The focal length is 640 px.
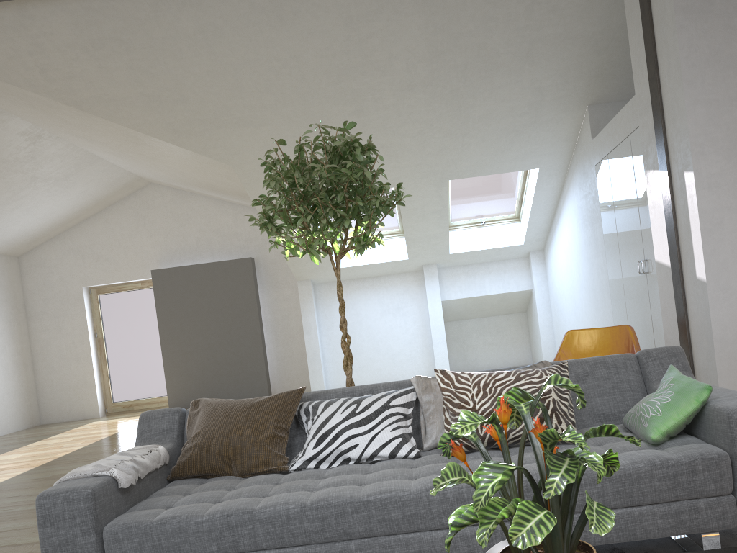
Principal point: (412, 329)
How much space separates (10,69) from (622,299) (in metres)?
5.59

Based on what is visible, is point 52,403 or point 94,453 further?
point 52,403

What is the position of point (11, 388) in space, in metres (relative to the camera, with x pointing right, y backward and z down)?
(-6.20, -9.88, 0.91)

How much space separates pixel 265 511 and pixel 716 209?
318 centimetres

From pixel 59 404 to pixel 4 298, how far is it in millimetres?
1873

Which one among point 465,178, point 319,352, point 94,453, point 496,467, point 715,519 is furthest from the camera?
point 319,352

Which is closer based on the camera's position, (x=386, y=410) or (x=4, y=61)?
(x=386, y=410)

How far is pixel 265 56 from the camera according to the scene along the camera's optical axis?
17.4 feet

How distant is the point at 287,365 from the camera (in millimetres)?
10380

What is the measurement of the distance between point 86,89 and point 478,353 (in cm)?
667

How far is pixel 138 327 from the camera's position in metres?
10.6

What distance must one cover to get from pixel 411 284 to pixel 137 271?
180 inches

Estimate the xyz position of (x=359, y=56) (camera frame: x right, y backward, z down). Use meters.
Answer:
(-0.45, -5.43, -2.32)

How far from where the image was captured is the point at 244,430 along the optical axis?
8.75 ft

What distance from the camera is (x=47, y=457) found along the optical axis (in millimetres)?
6687

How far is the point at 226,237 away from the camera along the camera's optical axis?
1036cm

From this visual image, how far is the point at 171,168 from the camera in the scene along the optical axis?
805 centimetres

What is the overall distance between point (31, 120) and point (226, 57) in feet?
10.3

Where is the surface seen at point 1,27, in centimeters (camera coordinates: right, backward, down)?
(-308, -477, -226)

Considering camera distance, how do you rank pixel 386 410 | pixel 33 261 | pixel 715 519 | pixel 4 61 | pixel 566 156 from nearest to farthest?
1. pixel 715 519
2. pixel 386 410
3. pixel 4 61
4. pixel 566 156
5. pixel 33 261

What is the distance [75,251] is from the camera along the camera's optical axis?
10.4 metres

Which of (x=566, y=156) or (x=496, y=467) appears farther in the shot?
(x=566, y=156)

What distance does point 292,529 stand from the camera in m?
2.11
